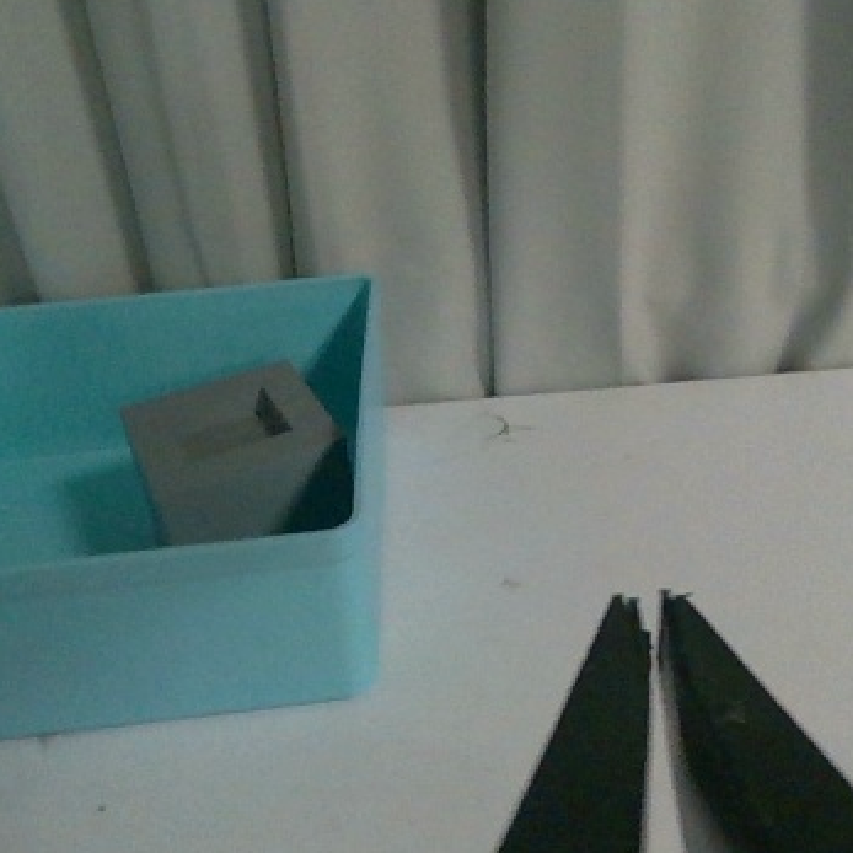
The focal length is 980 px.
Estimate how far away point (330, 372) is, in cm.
59.7
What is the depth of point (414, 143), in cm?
54.7
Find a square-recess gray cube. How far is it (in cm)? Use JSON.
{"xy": [242, 458], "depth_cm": 45.2}
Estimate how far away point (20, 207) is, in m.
0.530
